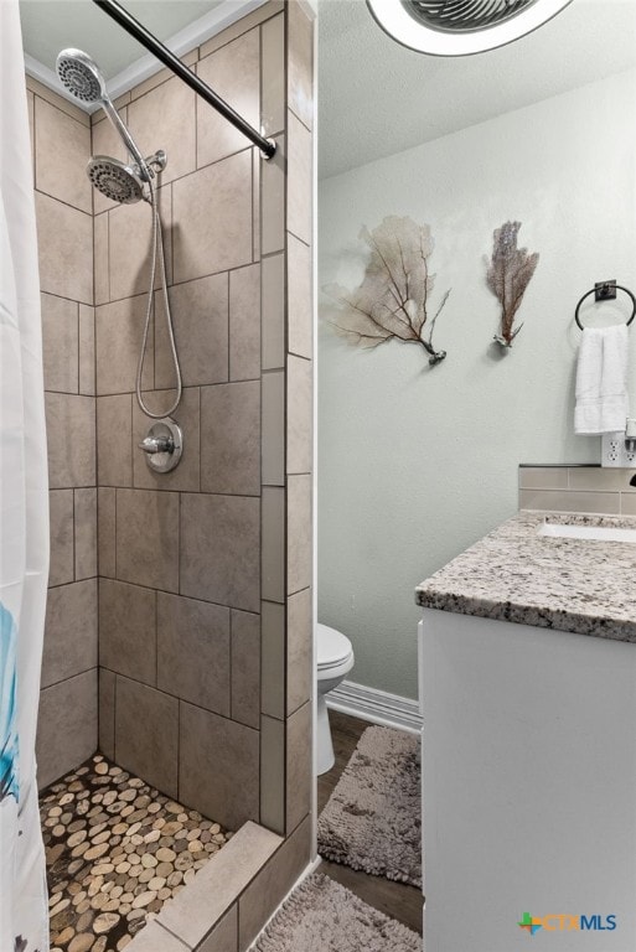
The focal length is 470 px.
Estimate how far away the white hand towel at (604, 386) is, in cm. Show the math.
Edge pixels: (601, 327), (601, 435)
Physical size ≈ 36.9 cm
Size in pixels = 435 − 327 = 108 px
Distance from the camera = focal length × physical size / size in pixels = 470 × 36.9 / 108 = 160.6 cm
